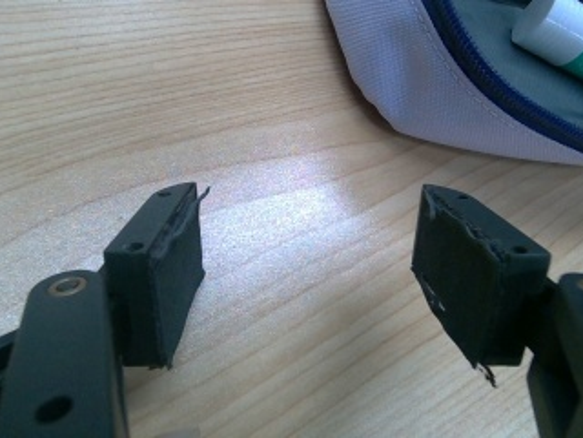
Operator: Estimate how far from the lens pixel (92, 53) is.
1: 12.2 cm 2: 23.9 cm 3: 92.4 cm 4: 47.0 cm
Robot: 1
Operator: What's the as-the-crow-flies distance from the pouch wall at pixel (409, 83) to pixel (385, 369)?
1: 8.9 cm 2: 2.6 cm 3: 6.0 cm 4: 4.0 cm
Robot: 1
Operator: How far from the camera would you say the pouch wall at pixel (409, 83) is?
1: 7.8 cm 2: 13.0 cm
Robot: 2
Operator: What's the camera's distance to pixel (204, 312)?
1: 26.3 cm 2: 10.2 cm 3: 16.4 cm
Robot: 2
